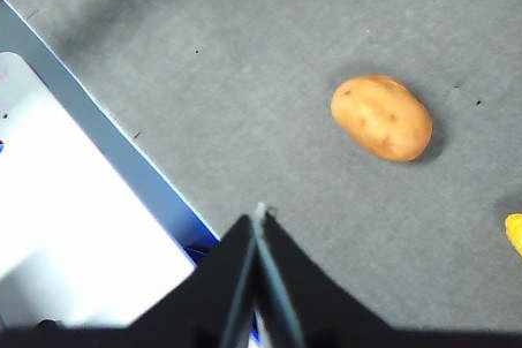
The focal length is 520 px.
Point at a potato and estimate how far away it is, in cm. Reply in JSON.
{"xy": [372, 105], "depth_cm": 43.1}
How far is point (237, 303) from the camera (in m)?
0.093
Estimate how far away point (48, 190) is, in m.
0.519
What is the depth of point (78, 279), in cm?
47.8
